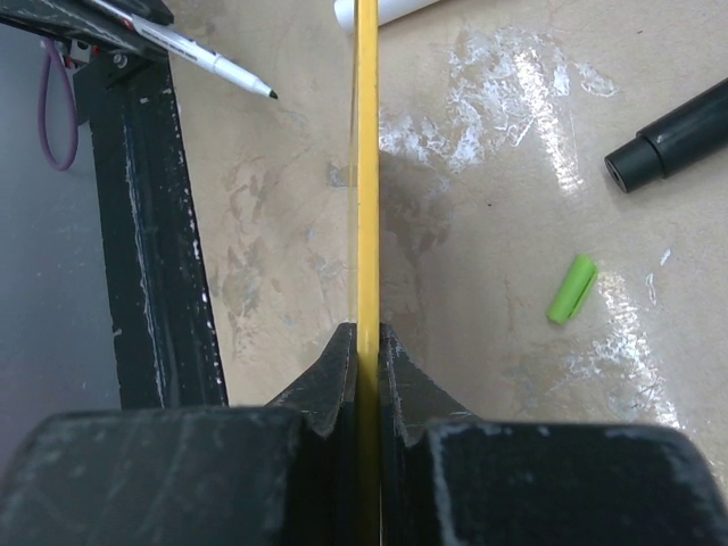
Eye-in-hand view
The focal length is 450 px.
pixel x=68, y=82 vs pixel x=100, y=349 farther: Pixel x=68, y=82.
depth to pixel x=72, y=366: 43 cm.
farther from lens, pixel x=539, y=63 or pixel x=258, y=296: Pixel x=258, y=296.
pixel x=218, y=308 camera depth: 37 cm.
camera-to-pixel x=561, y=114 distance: 28 cm.
